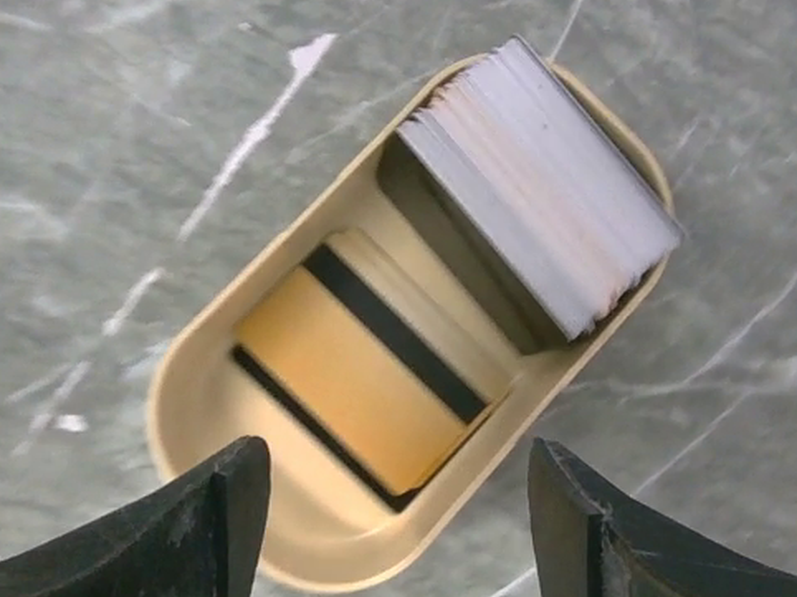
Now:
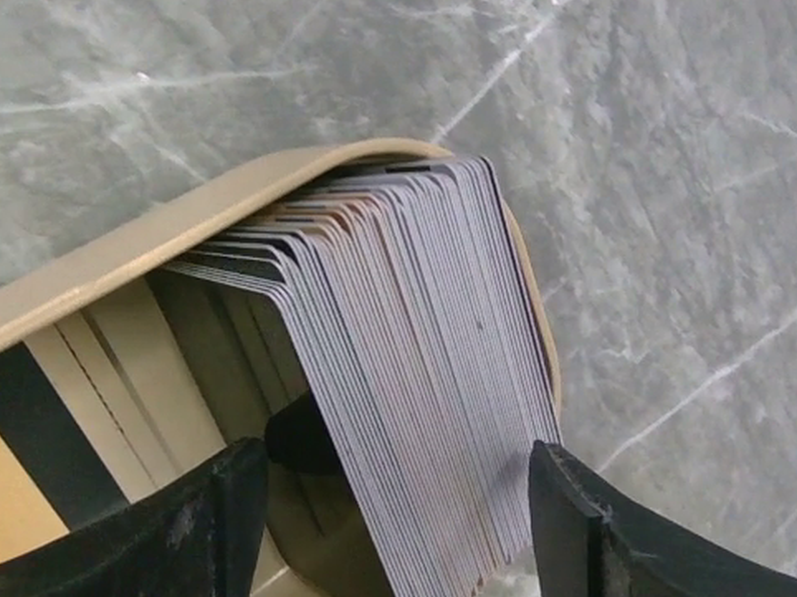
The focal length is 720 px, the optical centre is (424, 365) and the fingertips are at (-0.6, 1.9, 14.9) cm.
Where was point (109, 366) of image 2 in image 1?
[381, 257]
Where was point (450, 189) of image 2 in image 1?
[495, 58]
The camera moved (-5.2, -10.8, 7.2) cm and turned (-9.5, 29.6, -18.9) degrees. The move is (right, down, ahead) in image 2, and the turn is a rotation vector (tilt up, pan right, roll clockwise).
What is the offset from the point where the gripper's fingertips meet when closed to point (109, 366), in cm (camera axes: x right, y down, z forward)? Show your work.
Same point in image 1: (381, 257)
Lens distortion: small
Without the rotation = (381, 257) rotated by (9.5, -29.6, 18.9) degrees = (25, 18)
Shift in y = 18 - 366 = -348 px
Pixels from centre = 18 - 365 = -347 px
Depth = (focal length * move down - pixels from centre * move ahead) / shift = (720 * (-10.8) - (-347) * 7.2) / (-348) = (-7776 - (-2498.4)) / (-348) = -5277.6 / (-348) = 15.2 cm
Right of the camera = (x - centre x) * depth / focal length = (109 - 424) * 15.2 / 720 = -6.7 cm
Down from the camera = (y - centre y) * depth / focal length = (366 - 365) * 15.2 / 720 = 0.0 cm
From the fingertips = (right, down, depth) - fingertips = (-6.7, 0.0, 15.2) - (-0.6, 1.9, 14.9) = (-6.1, -1.9, 0.3) cm
Would the fingertips close on that exact spot? no
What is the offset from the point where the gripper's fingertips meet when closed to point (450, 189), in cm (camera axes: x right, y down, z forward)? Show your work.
Same point in image 1: (495, 58)
Lens distortion: small
Without the rotation = (495, 58) rotated by (9.5, -29.6, 18.9) degrees = (238, -135)
Shift in y = -135 - 189 = -324 px
Pixels from centre = -135 - 365 = -500 px
Depth = (focal length * move down - pixels from centre * move ahead) / shift = (720 * (-10.8) - (-500) * 7.2) / (-324) = (-7776 - (-3600)) / (-324) = -4176 / (-324) = 12.9 cm
Right of the camera = (x - centre x) * depth / focal length = (450 - 424) * 12.9 / 720 = 0.5 cm
Down from the camera = (y - centre y) * depth / focal length = (189 - 365) * 12.9 / 720 = -3.2 cm
From the fingertips = (right, down, depth) - fingertips = (0.5, -3.2, 12.9) - (-0.6, 1.9, 14.9) = (1.1, -5.1, -2.0) cm
Would the fingertips close on that exact spot? no
